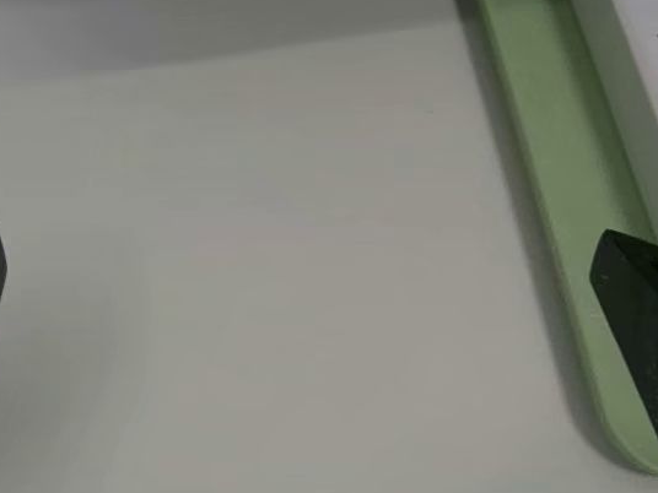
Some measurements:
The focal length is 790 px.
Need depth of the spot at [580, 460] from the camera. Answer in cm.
approx. 32.8 cm
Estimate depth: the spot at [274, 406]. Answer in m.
approx. 0.321 m
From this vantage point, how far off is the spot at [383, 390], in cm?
approx. 32.9 cm
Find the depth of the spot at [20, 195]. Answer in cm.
approx. 34.0 cm
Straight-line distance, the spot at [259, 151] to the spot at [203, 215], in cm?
approx. 4.0 cm
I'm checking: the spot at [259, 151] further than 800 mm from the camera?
no
